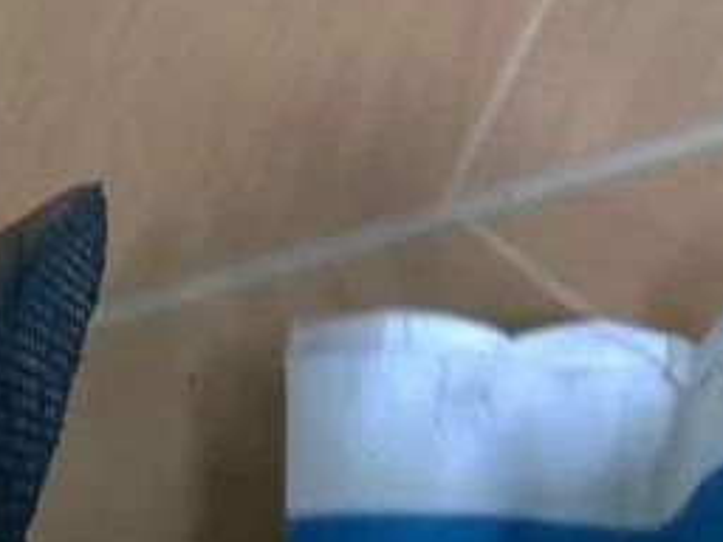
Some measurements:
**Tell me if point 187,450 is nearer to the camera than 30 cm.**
yes

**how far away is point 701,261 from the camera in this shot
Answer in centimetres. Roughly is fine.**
Somewhere near 17 cm.

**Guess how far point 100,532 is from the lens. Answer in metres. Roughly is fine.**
That's 0.17 m.

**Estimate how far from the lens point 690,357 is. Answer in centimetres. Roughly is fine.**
The camera is 15 cm from point 690,357.

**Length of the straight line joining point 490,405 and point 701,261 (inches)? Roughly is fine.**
Close to 2 in.

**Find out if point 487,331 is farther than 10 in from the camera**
no

